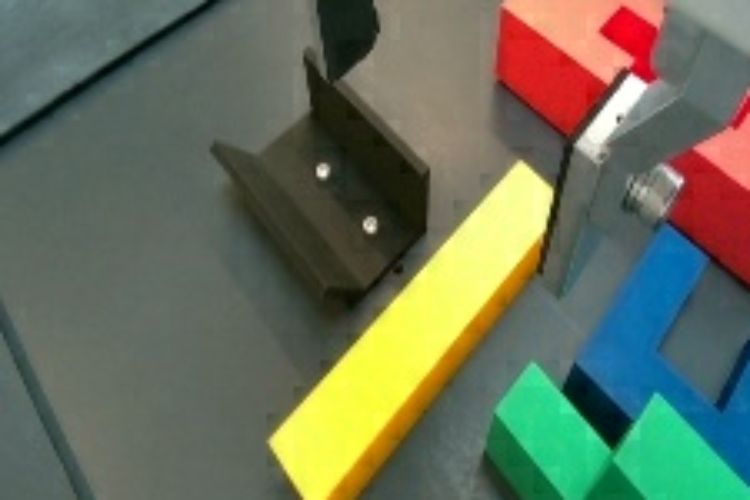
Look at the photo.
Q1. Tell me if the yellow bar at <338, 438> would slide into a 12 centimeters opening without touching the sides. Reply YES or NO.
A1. YES

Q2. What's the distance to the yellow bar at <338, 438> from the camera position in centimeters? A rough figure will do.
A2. ~26 centimeters

